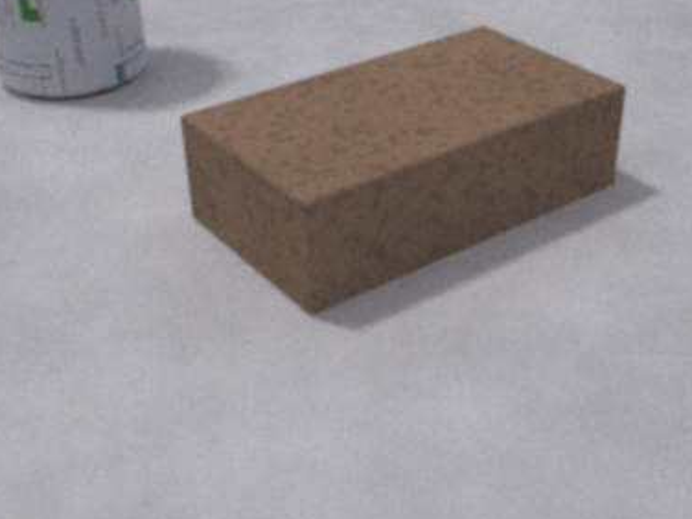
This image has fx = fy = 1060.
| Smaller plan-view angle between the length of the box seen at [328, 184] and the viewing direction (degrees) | 56° |
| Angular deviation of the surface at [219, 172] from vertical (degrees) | 0° |
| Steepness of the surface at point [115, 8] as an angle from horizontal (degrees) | 90° |
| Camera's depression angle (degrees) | 33° |
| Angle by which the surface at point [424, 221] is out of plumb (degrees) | 0° |
